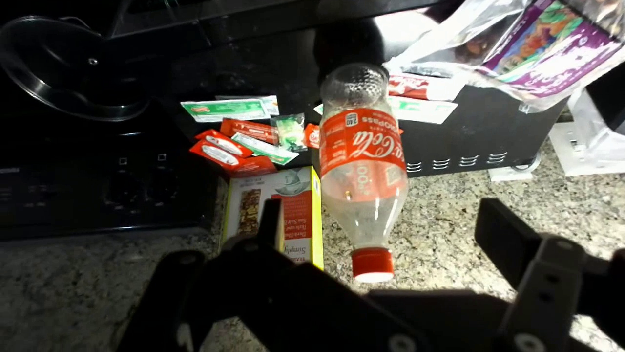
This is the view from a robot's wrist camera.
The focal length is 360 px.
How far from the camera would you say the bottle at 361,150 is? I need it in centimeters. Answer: Approximately 27.4 centimeters.
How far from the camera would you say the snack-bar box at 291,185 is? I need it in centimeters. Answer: Approximately 53.5 centimeters.
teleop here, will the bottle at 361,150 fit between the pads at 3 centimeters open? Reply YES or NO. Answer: NO.
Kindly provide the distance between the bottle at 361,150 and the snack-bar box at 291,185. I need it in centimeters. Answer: Approximately 27.3 centimeters.
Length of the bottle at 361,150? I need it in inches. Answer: Approximately 7.2 inches.
